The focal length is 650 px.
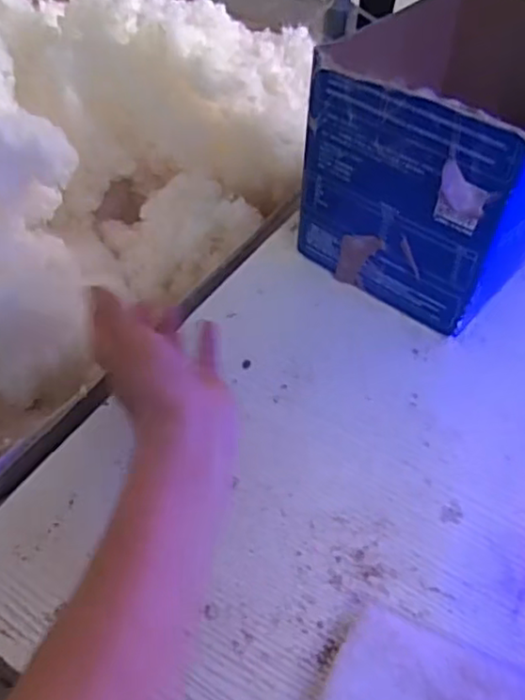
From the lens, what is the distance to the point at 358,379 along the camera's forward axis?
0.506 meters

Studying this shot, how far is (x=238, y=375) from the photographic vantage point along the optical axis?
1.660 feet

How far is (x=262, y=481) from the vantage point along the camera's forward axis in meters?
0.442

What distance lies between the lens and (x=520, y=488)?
0.445 m

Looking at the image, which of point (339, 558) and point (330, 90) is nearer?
point (339, 558)

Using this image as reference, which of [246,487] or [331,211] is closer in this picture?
[246,487]

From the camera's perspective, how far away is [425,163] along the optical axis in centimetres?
45.9

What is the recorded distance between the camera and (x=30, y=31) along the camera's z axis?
0.911 meters

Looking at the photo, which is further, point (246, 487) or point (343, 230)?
point (343, 230)

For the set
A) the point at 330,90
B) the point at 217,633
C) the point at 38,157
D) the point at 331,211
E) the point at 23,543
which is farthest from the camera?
the point at 38,157

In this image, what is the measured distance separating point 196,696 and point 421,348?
31.5cm

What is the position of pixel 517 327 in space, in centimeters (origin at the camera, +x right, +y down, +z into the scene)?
(22.4, -1.9, 56.4)

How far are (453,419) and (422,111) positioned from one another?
0.220 metres

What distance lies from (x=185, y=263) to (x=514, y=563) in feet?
1.796

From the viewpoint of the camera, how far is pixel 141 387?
14.30 inches

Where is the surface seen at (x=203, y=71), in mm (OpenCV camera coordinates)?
(-70, -335, 798)

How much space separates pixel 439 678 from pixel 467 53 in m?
0.564

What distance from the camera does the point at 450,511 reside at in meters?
0.432

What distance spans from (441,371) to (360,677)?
25.3 cm

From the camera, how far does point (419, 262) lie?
513 millimetres

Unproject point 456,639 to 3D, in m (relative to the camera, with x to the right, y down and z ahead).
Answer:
(0.115, 0.171, 0.372)

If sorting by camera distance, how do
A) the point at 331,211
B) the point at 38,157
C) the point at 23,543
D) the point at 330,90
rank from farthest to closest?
the point at 38,157, the point at 331,211, the point at 330,90, the point at 23,543

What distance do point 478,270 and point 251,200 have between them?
1.392 ft
